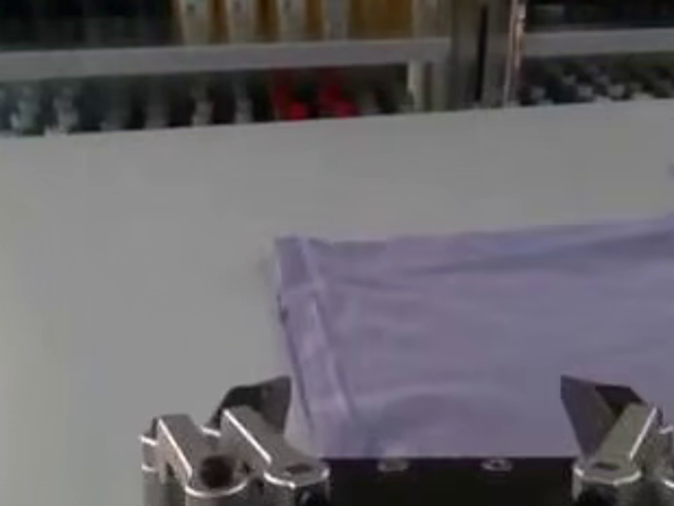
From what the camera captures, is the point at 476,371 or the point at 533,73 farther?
the point at 533,73

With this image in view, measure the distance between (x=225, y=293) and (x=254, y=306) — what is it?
0.021 meters

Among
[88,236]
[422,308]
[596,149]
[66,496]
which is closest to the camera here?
[66,496]

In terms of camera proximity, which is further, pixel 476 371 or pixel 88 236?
pixel 88 236

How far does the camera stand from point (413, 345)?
38.0cm

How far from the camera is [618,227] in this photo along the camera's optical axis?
472mm

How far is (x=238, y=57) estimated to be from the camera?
1.108 meters

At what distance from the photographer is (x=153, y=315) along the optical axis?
404 millimetres

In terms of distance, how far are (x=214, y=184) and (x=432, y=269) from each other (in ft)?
0.615

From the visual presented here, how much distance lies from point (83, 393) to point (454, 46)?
944 mm

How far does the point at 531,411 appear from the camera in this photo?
13.26 inches

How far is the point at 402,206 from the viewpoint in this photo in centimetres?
51.0

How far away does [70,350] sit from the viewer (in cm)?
38.0

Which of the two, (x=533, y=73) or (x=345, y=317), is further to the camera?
(x=533, y=73)

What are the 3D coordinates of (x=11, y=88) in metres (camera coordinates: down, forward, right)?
(-0.289, 1.287, -0.568)

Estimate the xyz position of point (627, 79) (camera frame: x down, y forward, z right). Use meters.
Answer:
(-0.357, 1.433, 0.600)

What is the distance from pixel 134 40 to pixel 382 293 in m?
0.829

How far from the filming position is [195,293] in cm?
42.2

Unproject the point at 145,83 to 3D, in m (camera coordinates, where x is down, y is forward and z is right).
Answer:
(-0.309, 1.328, -0.349)

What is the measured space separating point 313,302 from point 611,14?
104.4cm

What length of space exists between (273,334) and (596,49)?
1027 mm

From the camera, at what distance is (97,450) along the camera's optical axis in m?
0.324

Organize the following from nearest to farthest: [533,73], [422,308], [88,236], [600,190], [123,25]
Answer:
[422,308]
[88,236]
[600,190]
[123,25]
[533,73]
